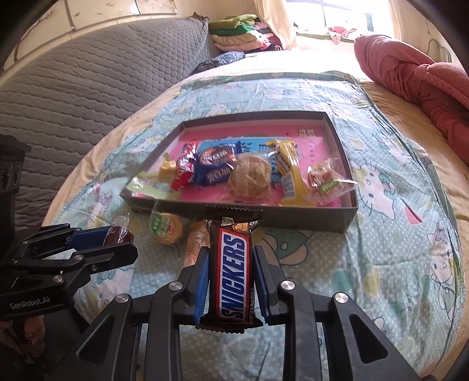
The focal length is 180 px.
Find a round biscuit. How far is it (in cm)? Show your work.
Position in the image: (167, 228)
Opposite edges: (164, 244), (170, 213)
Size in pixels = √((170 - 164)² + (244 - 213)²) = 32 px
Real size ≈ 3.4 cm
Depth = focal length × real size / size in pixels = 180 × 3.4 / 32 = 19.1 cm
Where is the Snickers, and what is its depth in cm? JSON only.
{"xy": [233, 272], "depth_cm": 9.9}
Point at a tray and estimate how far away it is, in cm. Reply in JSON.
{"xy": [348, 214], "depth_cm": 14.1}
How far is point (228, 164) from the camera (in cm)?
22.5
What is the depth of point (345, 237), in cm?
15.4
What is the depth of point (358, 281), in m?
0.121
